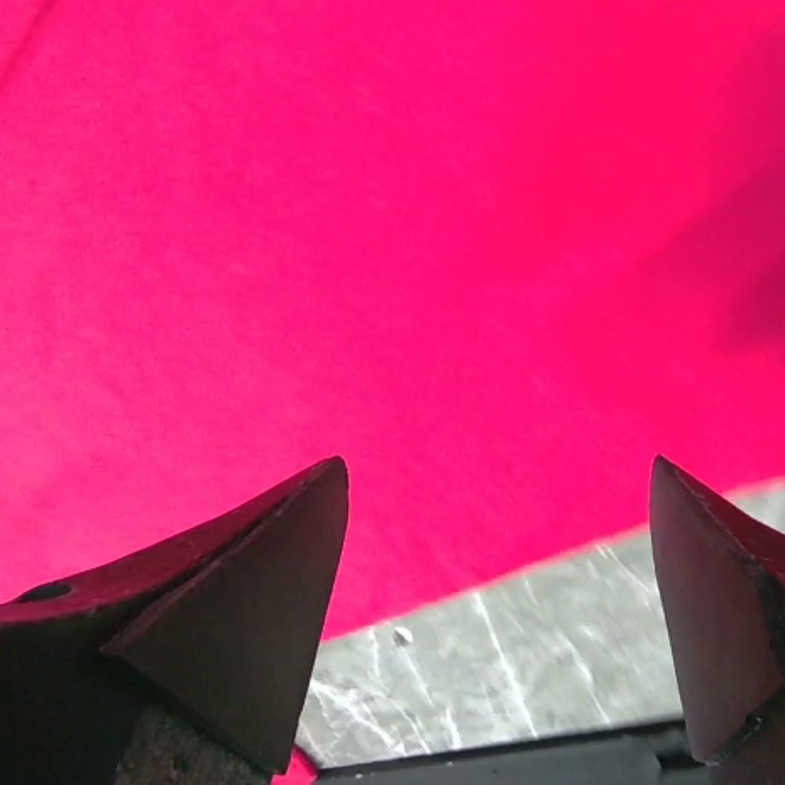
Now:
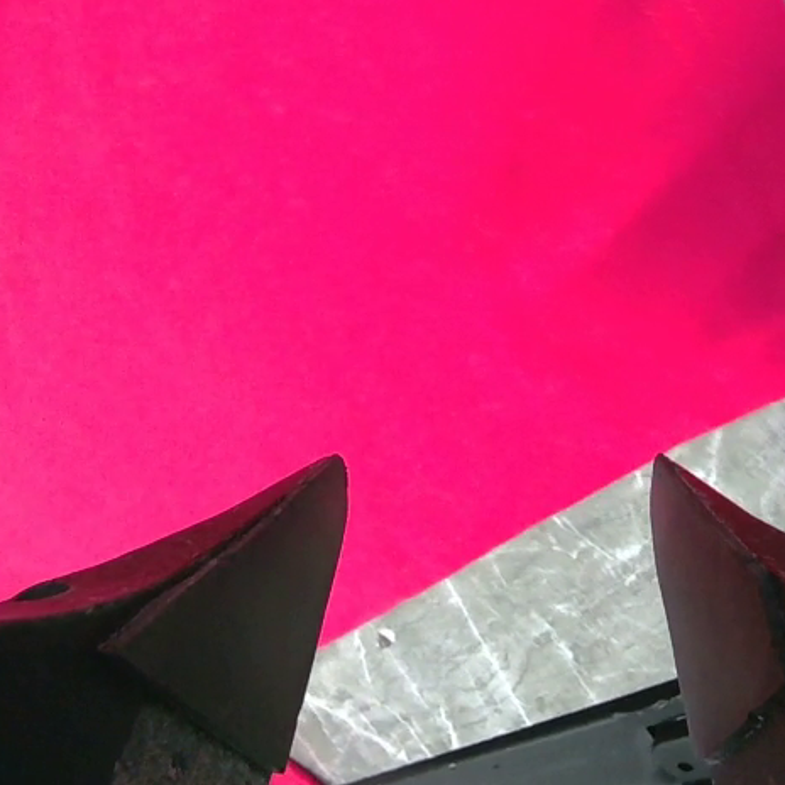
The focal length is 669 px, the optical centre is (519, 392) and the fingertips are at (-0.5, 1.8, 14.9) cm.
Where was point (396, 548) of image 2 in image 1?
[429, 555]
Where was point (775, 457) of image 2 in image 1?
out of view
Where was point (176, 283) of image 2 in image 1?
[232, 267]
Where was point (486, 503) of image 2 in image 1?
[528, 521]
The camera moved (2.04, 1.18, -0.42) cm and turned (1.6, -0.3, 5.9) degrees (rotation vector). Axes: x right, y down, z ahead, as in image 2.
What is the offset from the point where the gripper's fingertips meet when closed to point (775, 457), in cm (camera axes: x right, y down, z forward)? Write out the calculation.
Match in image 1: out of view, so can't triangulate
Depth ~ 18.9 cm
Right of the camera = (x - centre x) * depth / focal length = (775 - 519) * 18.9 / 669 = 7.2 cm
Down from the camera = (y - centre y) * depth / focal length = (457 - 392) * 18.9 / 669 = 1.8 cm
Offset = (right, down, depth) - fingertips = (7.2, 1.8, 18.9) - (-0.5, 1.8, 14.9) = (7.7, 0.0, 4.0) cm
Would closing now pinch that exact spot? no
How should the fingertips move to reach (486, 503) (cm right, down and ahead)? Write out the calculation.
Match in image 1: (528, 521)
Lens distortion: small
Without the rotation = (528, 521) rotated by (-1.6, 0.3, -5.9) degrees = (546, 539)
Parallax in x = 546 - 486 = 60 px
Pixels from centre = 546 - 519 = 27 px
Depth = (focal length * move right - pixels from centre * move ahead) / parallax = (669 * 2.04 - 27 * (-0.42)) / 60 = (1364.76 - (-11.34)) / 60 = 1376.1 / 60 = 22.9 cm
Right of the camera = (x - centre x) * depth / focal length = (486 - 519) * 22.9 / 669 = -1.1 cm
Down from the camera = (y - centre y) * depth / focal length = (503 - 392) * 22.9 / 669 = 3.8 cm
Offset = (right, down, depth) - fingertips = (-1.1, 3.8, 22.9) - (-0.5, 1.8, 14.9) = (-0.6, 2.0, 8.0) cm
Would closing now pinch that exact spot? no
